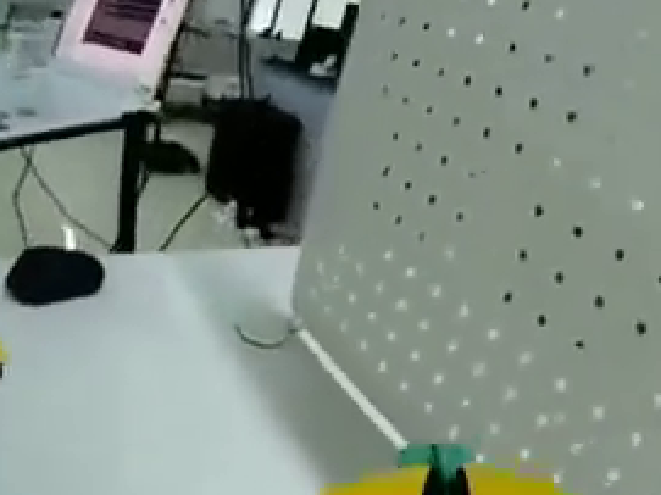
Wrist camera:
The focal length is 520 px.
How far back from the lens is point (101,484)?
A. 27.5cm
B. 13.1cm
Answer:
A.
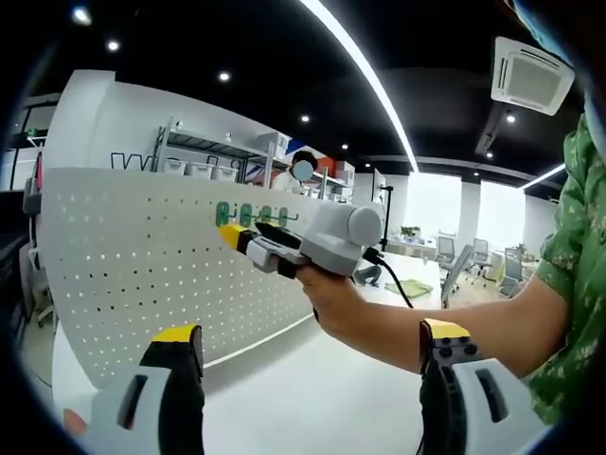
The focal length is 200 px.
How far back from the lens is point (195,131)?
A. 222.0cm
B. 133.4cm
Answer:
A.
